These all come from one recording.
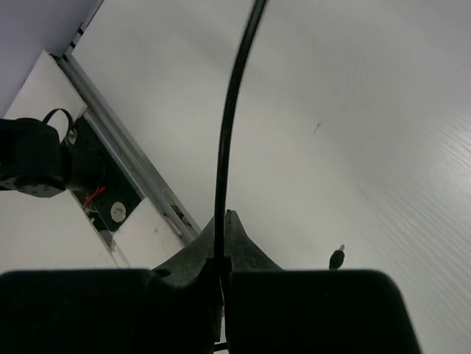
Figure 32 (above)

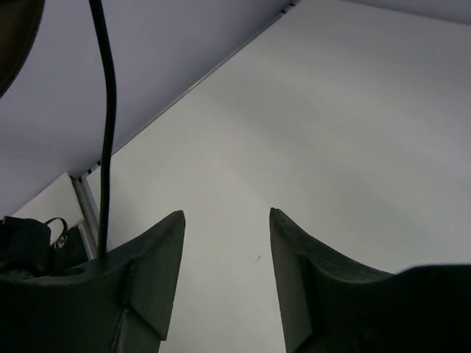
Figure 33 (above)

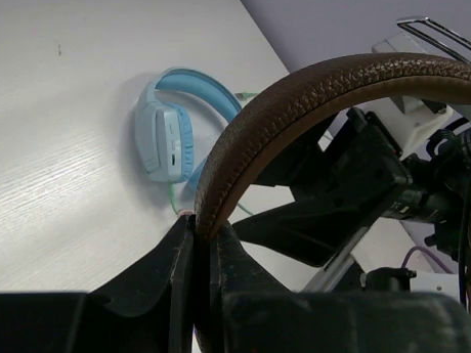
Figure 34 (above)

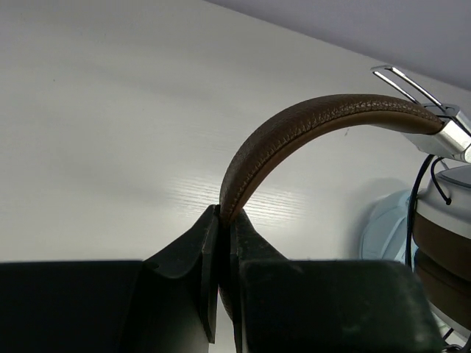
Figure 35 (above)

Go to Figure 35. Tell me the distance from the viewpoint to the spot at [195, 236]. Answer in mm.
Depth: 101 mm.
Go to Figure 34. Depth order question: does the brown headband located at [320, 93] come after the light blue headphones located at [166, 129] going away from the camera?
no
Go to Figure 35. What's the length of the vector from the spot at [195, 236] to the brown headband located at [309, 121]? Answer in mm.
About 63 mm.
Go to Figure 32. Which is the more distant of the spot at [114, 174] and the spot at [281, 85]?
The farther one is the spot at [114, 174].
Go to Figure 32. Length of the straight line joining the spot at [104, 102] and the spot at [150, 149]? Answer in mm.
130 mm or so.
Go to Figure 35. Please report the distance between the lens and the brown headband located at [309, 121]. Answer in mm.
I'd estimate 115 mm.
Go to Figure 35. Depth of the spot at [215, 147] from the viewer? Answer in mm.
I'd say 422 mm.
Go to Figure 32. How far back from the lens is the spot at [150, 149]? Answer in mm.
About 415 mm from the camera.
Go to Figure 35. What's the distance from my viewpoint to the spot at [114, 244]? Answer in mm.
Roughly 345 mm.
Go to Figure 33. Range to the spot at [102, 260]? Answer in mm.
85 mm, roughly.
